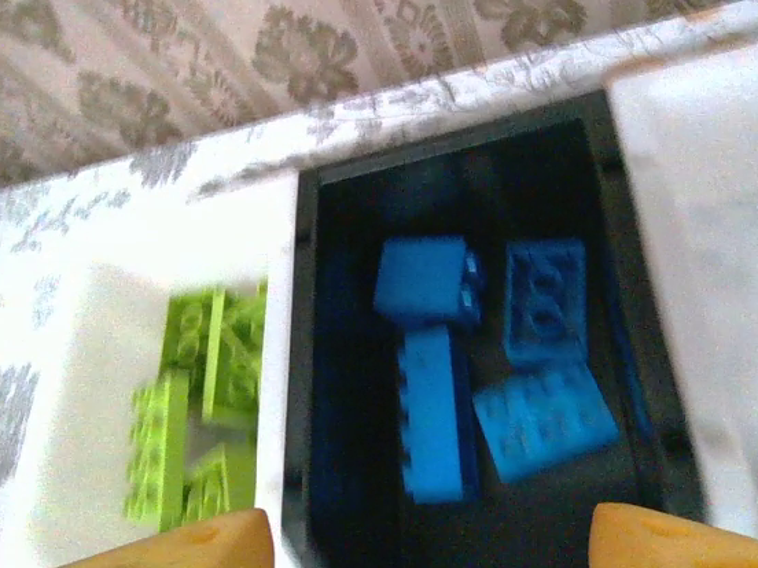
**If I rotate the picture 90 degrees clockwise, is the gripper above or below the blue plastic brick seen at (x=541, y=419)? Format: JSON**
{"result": "above"}

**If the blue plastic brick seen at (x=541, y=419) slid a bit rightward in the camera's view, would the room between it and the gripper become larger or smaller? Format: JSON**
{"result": "larger"}

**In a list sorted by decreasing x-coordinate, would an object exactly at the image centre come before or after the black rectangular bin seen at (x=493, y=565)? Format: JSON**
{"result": "after"}

